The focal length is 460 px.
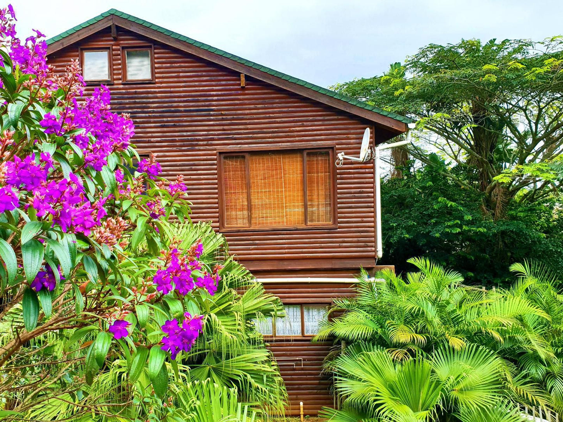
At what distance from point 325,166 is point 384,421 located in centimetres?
488

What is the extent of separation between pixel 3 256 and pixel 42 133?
35.5 inches

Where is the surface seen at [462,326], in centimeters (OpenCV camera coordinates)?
(272, 173, 690)

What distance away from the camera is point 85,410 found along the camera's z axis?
3.07 m

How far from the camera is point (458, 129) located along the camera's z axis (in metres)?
17.0

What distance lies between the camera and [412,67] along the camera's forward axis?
16875 millimetres

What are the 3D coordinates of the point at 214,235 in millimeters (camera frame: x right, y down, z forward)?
(-1028, 374, 7062)

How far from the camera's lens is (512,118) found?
16.0m

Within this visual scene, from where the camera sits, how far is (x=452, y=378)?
5.80m

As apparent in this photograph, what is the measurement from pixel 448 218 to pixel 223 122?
8728 millimetres

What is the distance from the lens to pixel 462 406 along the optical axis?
18.1 feet

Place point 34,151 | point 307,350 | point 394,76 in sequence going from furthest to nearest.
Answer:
1. point 394,76
2. point 307,350
3. point 34,151

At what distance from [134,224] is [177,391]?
5.49 ft

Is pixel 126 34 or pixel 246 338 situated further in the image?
pixel 126 34

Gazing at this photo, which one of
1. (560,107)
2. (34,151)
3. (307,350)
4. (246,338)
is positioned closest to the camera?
(34,151)

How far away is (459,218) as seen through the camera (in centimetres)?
1452

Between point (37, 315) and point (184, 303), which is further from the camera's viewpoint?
point (184, 303)

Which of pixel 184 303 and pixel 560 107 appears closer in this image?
pixel 184 303

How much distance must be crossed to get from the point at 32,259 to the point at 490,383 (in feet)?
19.6

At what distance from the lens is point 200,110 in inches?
356

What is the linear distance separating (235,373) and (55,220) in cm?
426

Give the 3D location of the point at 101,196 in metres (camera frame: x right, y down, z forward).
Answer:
(-1.06, -0.09, 2.70)

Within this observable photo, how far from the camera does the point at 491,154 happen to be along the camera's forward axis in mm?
16578
